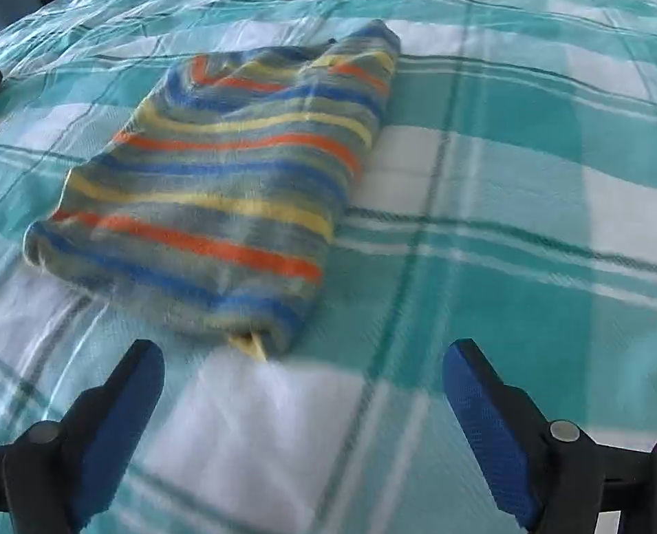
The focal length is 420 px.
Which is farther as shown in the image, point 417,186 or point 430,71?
point 430,71

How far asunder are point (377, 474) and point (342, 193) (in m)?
0.137

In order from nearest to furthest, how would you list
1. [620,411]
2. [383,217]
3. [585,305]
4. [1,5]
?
[620,411], [585,305], [383,217], [1,5]

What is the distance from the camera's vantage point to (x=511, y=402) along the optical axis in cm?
8.4

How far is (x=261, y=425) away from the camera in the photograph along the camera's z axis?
6.37 inches

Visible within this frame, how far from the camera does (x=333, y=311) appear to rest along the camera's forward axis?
7.51 inches

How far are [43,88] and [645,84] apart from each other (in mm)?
678

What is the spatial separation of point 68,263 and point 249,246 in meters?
0.111

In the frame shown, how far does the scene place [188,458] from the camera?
6.15 inches

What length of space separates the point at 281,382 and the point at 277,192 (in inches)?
3.70

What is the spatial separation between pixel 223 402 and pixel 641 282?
21.1 cm

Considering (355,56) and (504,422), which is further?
(355,56)

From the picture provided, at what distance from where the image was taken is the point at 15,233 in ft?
0.854

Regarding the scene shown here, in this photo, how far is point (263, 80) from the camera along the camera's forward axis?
11.99 inches

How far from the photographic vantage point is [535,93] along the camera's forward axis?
0.883ft

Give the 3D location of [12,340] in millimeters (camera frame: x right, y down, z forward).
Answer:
(-192, 50, 205)

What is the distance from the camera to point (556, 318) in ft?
0.573

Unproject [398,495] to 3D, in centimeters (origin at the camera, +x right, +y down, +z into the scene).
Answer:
(2.7, 8.5, 14.0)

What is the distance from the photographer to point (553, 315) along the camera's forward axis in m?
0.175

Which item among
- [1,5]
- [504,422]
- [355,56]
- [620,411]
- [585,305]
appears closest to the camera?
[504,422]

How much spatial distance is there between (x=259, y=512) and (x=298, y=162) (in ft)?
0.558

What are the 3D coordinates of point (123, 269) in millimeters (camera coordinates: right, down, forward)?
(-109, 3, 207)

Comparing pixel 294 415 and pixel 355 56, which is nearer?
pixel 294 415
